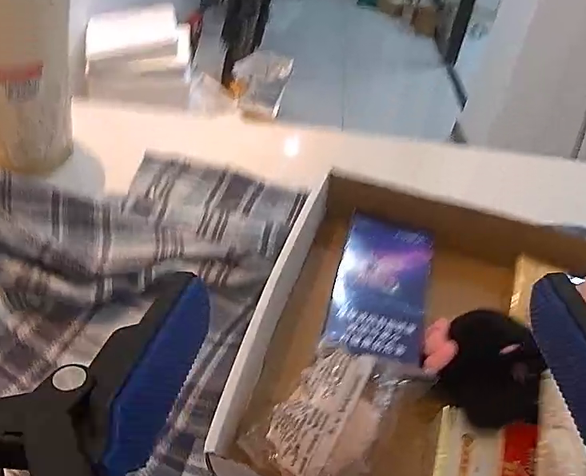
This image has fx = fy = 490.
Point <533, 397> nearer to the lens than point <180, 297>?

No.

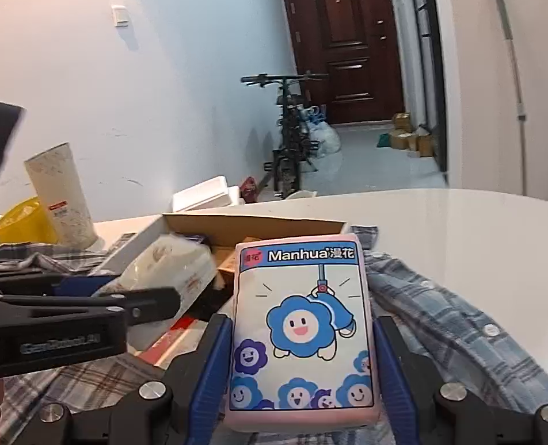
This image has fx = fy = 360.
Point <447, 231> nearer to the lens than point <453, 89>?

Yes.

